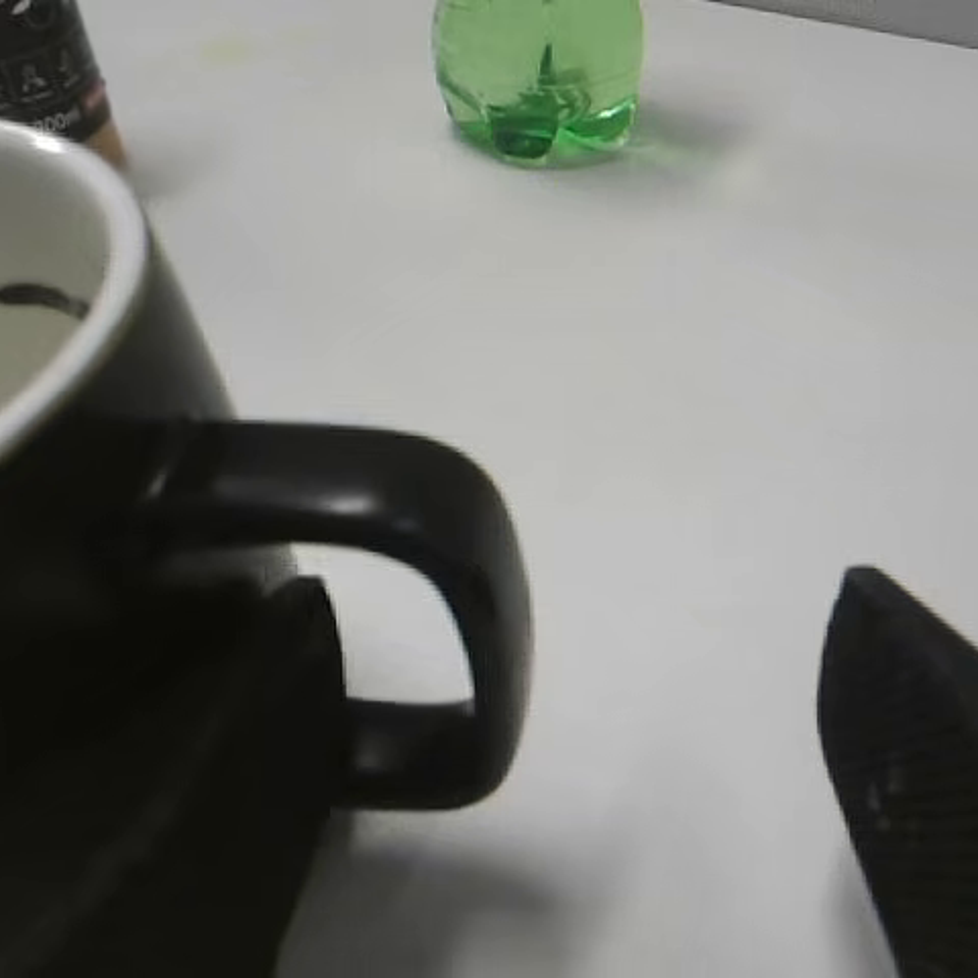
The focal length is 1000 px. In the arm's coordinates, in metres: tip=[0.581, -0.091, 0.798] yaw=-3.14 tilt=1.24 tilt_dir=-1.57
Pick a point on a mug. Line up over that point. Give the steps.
Mug: pixel (82, 490)
Spot straight below the gripper: (585, 800)
Error right in the picture ≈ -0.041 m
Error up in the picture ≈ -0.012 m (as if seen from straight overhead; perspective puts the point's pixel above the landing spot)
Picture right, in the arm's axes = (cos(yaw), sin(yaw)) = (cos(-3.14), sin(-3.14)) = (-1.000, -0.002)
Picture up, in the arm's axes = (-sin(yaw), cos(yaw)) = (0.002, -1.000)
Move = error right × picture right + error up × picture up = -0.041 × (-1.000, -0.002) + (-0.012) × (0.002, -1.000) = (0.041, 0.012) m
New position = tip + move = (0.581, -0.091) + (0.041, 0.012) = (0.622, -0.079) m
Length of the move = √(0.041² + 0.012²) = 0.043 m
Lined up to begin with (within 0.02 m)? 0.043 ≥ 0.02, so no
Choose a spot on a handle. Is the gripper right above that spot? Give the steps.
Handle: pixel (451, 553)
Spot straight below the gripper: (585, 800)
Error right in the picture ≈ -0.012 m
Error up in the picture ≈ -0.009 m (as if seen from straight overhead; perspective puts the point's pixel above the landing spot)
Picture right, in the arm's axes = (cos(yaw), sin(yaw)) = (cos(-3.14), sin(-3.14)) = (-1.000, -0.002)
Picture up, in the arm's axes = (-sin(yaw), cos(yaw)) = (0.002, -1.000)
Move = error right × picture right + error up × picture up = -0.012 × (-1.000, -0.002) + (-0.009) × (0.002, -1.000) = (0.012, 0.009) m
New position = tip + move = (0.581, -0.091) + (0.012, 0.009) = (0.593, -0.082) m
Length of the move = √(0.012² + 0.009²) = 0.015 m
Lined up (within 0.02 m)? 0.015 < 0.02, so yes
